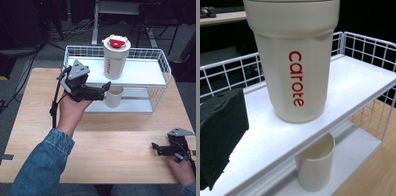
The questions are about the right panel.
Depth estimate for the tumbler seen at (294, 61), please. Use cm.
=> Approx. 17.4 cm
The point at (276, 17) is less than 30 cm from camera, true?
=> Yes
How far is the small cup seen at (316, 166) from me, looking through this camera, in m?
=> Approx. 0.282 m
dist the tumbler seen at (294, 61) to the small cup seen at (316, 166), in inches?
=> Approx. 7.2 in
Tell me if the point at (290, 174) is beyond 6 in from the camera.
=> Yes
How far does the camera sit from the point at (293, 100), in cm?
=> Approx. 20.2 cm
